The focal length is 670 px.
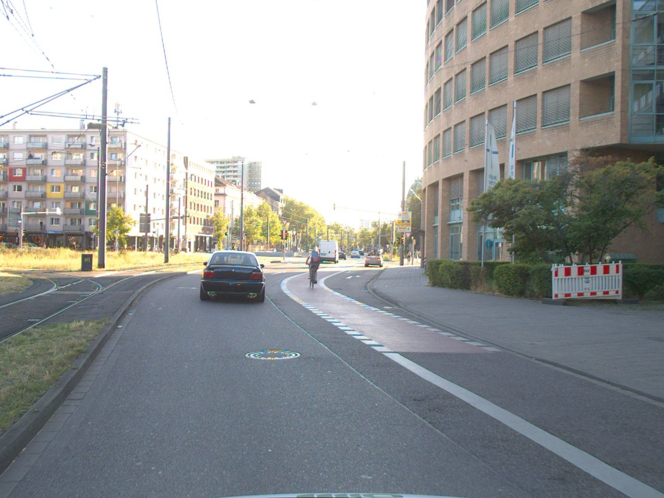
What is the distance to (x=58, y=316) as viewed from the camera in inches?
523

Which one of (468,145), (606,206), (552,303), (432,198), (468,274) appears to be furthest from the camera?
(432,198)

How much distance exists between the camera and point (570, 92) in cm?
3694

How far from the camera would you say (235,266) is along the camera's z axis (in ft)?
58.8

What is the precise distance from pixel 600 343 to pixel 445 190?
41585 mm

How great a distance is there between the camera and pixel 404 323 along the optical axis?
14.0 meters

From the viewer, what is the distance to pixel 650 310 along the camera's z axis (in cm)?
1729

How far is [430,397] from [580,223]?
1679cm

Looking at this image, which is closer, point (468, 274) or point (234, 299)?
point (234, 299)

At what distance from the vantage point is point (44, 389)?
651 cm

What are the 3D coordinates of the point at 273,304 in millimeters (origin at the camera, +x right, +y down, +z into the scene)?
(-1579, 1424, 18036)

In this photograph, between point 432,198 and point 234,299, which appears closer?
point 234,299

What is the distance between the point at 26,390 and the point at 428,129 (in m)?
53.4

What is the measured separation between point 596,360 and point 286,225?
7091 centimetres

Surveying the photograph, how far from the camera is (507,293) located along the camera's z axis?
887 inches

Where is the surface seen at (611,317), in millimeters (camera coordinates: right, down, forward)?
(6211, 1453, 15065)

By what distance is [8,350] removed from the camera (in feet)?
29.2

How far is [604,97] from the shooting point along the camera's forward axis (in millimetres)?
37089

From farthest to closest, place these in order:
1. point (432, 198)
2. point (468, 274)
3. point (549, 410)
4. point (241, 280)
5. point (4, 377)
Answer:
point (432, 198), point (468, 274), point (241, 280), point (4, 377), point (549, 410)

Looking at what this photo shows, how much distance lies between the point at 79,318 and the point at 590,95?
32.0 meters

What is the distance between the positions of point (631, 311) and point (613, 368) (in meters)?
8.90

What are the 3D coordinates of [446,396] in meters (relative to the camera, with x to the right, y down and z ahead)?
(1.17, 1.44, 6.90)

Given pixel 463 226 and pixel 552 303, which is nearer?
pixel 552 303
